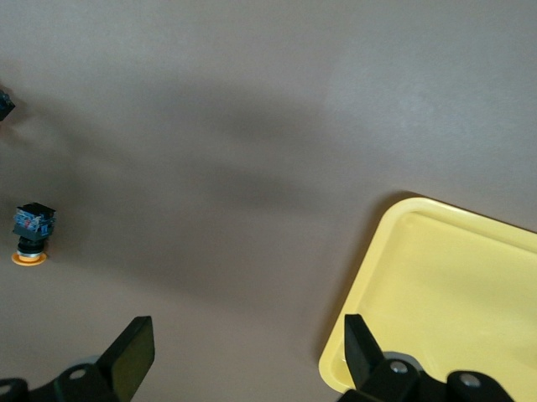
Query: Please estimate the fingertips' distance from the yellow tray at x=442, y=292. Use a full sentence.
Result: The Euclidean distance from the gripper fingertips to the yellow tray at x=442, y=292 is 295 mm.
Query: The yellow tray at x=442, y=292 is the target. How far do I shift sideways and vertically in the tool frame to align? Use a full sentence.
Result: The alignment correction needed for the yellow tray at x=442, y=292 in gripper coordinates is 210 mm to the right and 67 mm down.
